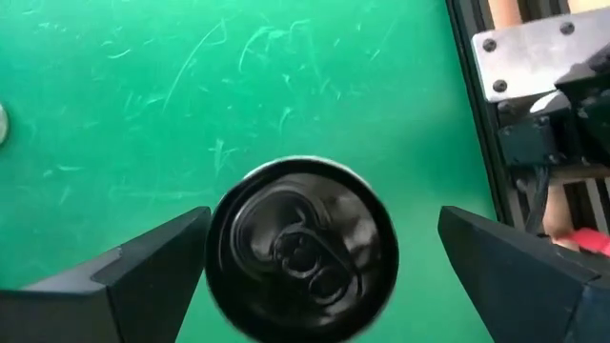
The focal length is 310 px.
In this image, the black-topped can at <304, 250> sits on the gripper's left.
